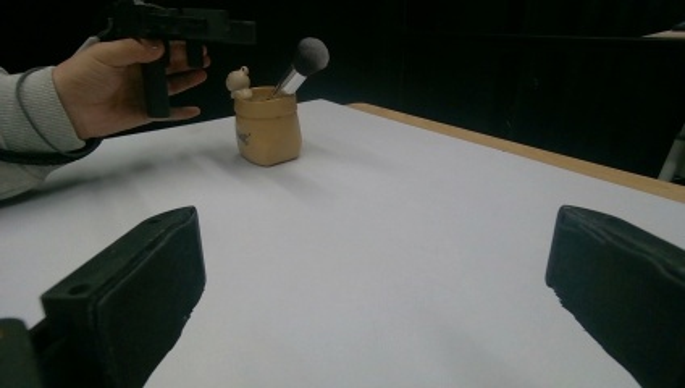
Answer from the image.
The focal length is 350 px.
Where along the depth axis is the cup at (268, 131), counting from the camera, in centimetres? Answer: The cup at (268, 131) sits about 39.4 centimetres away.
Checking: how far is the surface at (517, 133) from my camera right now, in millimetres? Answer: I'd say 1575 millimetres.
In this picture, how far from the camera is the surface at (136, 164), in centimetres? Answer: Maybe 42.6 centimetres.
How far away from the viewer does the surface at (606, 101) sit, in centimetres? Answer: It's about 160.2 centimetres away.
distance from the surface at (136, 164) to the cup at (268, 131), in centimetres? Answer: My estimate is 17.5 centimetres.
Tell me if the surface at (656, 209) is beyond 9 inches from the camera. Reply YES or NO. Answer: YES
